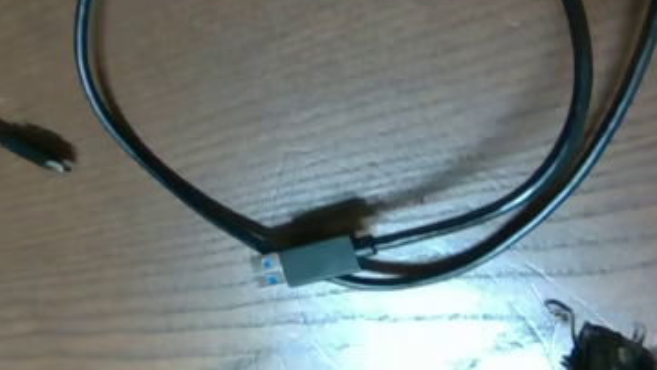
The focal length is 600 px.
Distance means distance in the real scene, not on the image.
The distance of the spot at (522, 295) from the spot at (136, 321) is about 151 mm.
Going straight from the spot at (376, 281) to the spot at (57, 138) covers 136 mm.
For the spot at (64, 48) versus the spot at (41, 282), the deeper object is the spot at (41, 282).
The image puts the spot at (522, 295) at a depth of 212 mm.
